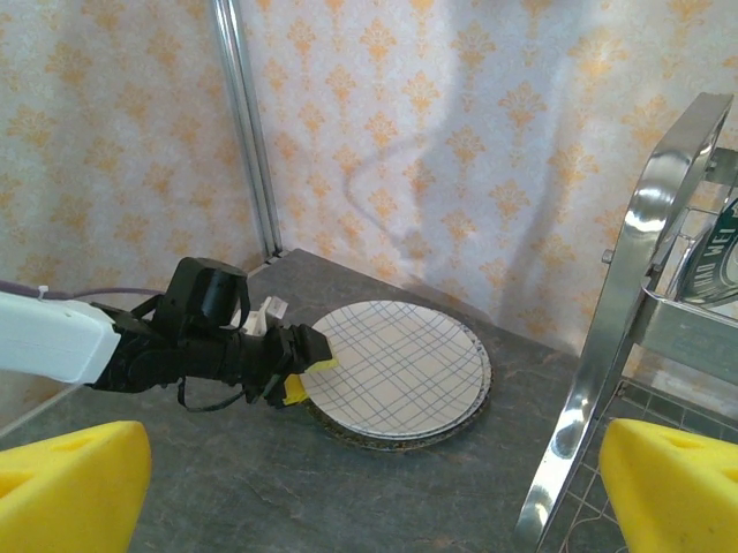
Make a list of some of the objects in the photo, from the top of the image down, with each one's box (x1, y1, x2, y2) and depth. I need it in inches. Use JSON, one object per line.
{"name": "metal rack", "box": [211, 0, 284, 260], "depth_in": 29.8}
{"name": "metal rack", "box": [515, 93, 738, 551], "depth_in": 8.7}

